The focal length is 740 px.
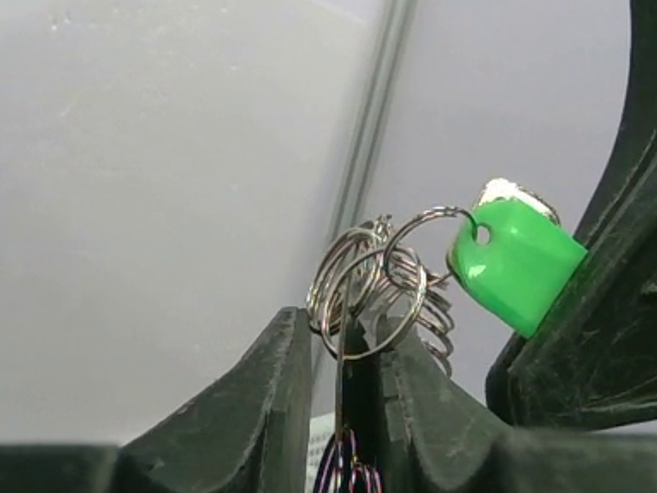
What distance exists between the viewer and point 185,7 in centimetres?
79.1

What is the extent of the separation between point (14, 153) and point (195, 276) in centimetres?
27.0

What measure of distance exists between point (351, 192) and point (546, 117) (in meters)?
0.291

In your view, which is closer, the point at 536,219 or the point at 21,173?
the point at 536,219

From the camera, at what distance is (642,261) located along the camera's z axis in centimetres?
14.0

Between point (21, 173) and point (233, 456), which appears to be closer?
point (233, 456)

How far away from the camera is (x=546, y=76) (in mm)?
869

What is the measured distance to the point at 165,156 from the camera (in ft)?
2.705

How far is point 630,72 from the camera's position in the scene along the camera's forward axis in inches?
7.29

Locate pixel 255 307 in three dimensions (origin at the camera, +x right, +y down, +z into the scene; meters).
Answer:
(-0.096, 0.081, 0.988)

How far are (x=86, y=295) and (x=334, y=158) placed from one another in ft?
1.258

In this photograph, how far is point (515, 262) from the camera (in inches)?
5.40

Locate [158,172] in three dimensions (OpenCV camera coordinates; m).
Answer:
(-0.189, -0.083, 0.826)

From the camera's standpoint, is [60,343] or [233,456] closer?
[233,456]

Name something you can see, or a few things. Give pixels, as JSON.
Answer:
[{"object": "thin silvery wire keyring", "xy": [378, 278]}]

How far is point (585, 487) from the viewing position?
33mm

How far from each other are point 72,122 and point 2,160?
0.254 feet

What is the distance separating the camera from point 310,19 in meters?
0.917
